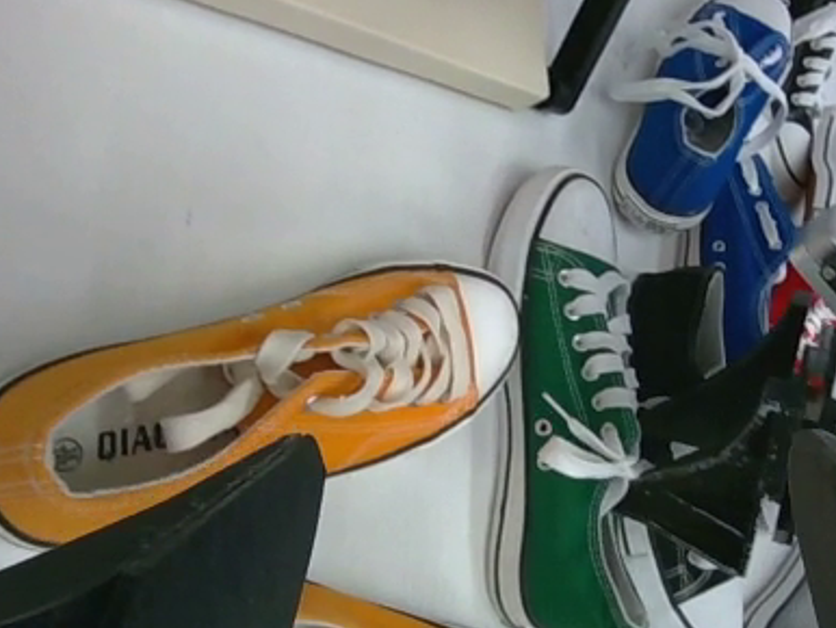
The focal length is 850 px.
Pick the green sneaker as your reference: is the orange shoe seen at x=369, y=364 to the left or to the right in the frame?
Left.
moving the gripper 8.4 cm forward: do the fingertips end up past the orange shoe? Answer yes or no.
No.
